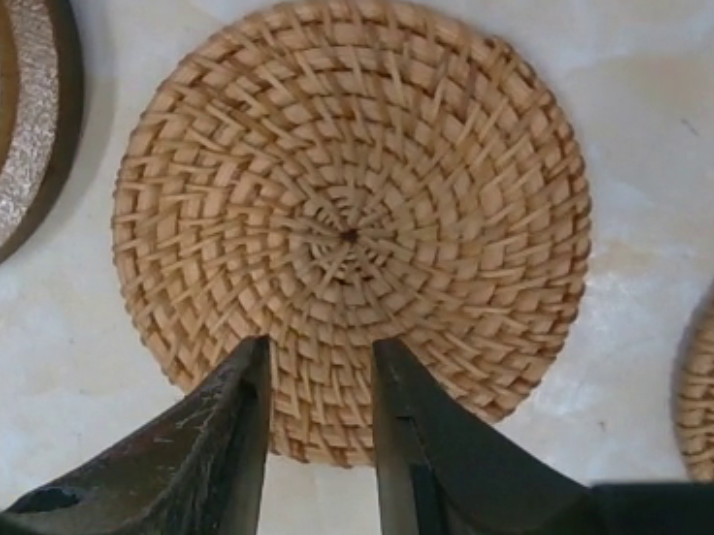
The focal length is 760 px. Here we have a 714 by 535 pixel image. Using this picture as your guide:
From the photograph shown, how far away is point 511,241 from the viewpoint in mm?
167

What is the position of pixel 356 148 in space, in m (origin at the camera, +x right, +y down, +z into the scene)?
(0.000, -0.026, 0.165)

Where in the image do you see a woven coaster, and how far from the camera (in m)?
(350,220), 0.168 m

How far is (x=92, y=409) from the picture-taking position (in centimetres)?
18.7

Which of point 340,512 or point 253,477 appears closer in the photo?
point 253,477

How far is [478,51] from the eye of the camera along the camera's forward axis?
158mm

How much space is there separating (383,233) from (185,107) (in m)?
0.051

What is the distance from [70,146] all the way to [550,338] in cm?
11.6

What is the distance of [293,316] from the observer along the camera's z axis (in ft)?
0.572

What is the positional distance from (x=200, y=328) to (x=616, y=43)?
4.37 inches

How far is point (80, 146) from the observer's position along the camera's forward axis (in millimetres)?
171

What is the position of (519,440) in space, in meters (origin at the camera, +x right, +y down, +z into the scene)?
(0.038, 0.041, 0.183)

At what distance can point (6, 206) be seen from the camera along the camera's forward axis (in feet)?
0.539

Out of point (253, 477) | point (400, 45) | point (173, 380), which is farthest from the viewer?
point (173, 380)

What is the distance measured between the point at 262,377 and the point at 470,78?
7.5 centimetres

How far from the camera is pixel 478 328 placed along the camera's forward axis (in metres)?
0.173

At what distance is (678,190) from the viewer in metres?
0.167

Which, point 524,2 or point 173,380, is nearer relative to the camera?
point 524,2
